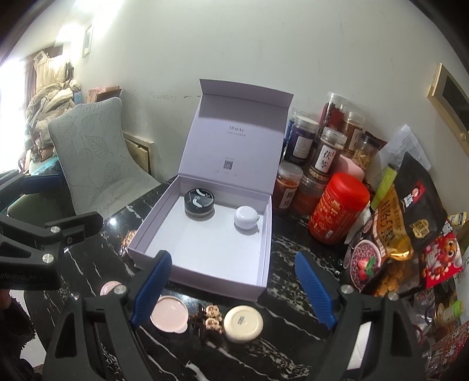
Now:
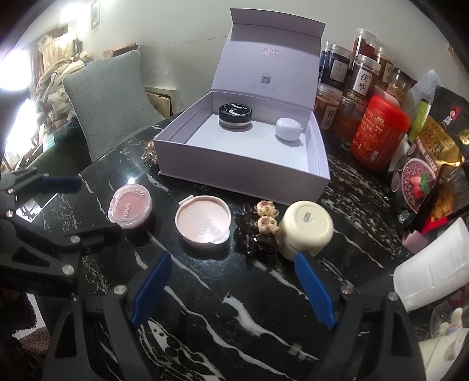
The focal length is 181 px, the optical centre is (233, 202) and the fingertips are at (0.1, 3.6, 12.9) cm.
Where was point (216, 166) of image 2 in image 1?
[176, 273]
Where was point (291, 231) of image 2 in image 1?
[228, 331]
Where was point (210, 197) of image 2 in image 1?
[173, 296]
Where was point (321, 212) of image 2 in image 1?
[253, 315]
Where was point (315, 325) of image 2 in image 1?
out of view
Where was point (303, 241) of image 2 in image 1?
[235, 338]
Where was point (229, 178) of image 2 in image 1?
[187, 280]
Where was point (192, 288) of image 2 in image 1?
[164, 356]
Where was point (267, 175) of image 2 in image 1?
[215, 283]
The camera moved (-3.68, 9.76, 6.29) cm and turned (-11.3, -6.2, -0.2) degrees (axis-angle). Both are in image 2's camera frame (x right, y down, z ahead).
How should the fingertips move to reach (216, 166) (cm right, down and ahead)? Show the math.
Match in image 1: (176, 273)
Lens distortion: too large to triangulate
Estimated depth ≈ 20.9 cm
Right of the camera = (x - centre x) · depth / focal length = (216 - 233) · 20.9 / 181 = -2.0 cm
Down from the camera = (y - centre y) · depth / focal length = (166 - 202) · 20.9 / 181 = -4.2 cm
From the fingertips = (right, down, depth) - fingertips = (-2.0, -4.2, 20.9) - (0.1, 3.6, 12.9) = (-2.1, -7.8, 8.0) cm
Would the fingertips close on that exact spot? no
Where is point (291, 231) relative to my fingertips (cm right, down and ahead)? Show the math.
Match in image 1: (228, 331)
Lens distortion: too large to triangulate
Estimated depth ≈ 15.3 cm
Right of the camera ≈ 5.2 cm
Down from the camera ≈ 2.6 cm
From the fingertips = (right, down, depth) - fingertips = (5.2, 2.6, 15.3) - (0.1, 3.6, 12.9) = (5.1, -1.0, 2.4) cm
Would the fingertips close on that exact spot? no
